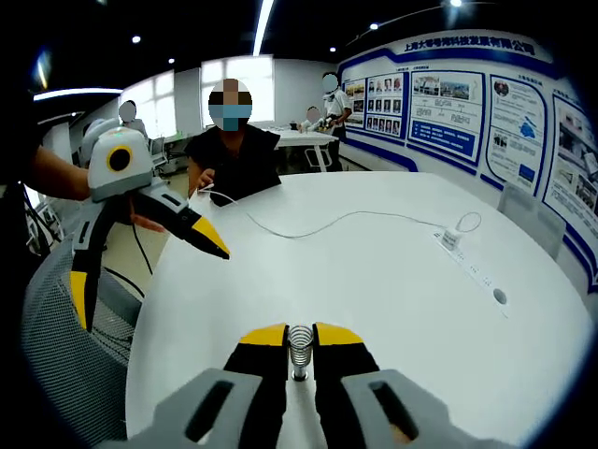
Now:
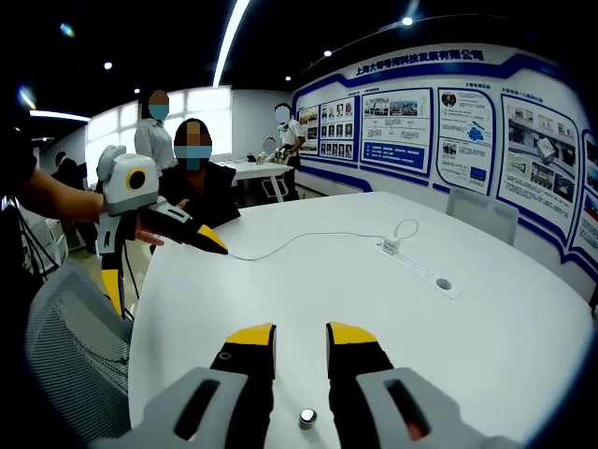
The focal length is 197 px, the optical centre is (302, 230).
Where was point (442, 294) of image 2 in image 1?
[496, 307]
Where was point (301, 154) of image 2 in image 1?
[346, 126]
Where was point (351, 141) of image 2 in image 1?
[399, 118]
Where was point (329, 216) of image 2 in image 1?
[381, 194]
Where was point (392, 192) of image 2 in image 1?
[443, 176]
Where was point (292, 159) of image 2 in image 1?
[338, 130]
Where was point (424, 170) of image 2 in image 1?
[473, 158]
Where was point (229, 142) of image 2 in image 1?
[271, 110]
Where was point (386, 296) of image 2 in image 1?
[445, 304]
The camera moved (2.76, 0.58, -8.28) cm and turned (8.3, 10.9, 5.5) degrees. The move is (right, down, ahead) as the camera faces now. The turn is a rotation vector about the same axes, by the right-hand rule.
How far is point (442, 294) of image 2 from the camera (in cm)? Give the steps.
Match in image 1: (496, 307)
Lens distortion: too large to triangulate
Estimated depth ≈ 31.4 cm
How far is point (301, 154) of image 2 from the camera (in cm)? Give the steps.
Match in image 1: (346, 126)
Lens distortion: too large to triangulate
Estimated depth ≈ 439.3 cm
